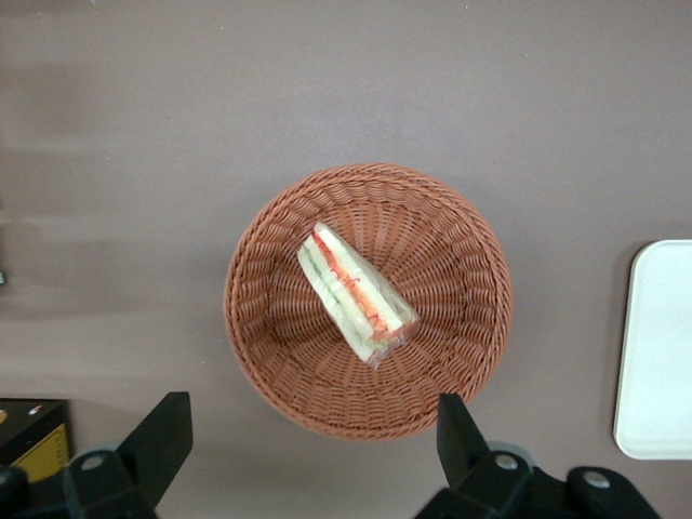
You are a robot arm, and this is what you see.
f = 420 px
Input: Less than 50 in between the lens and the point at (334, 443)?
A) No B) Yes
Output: B
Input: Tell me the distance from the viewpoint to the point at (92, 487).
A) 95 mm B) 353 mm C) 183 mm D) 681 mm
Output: A
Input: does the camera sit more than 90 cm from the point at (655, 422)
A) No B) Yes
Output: A
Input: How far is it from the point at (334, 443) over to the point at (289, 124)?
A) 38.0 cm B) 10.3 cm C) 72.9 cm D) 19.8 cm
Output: A
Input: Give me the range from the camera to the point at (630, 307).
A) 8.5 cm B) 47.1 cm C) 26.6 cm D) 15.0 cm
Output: B
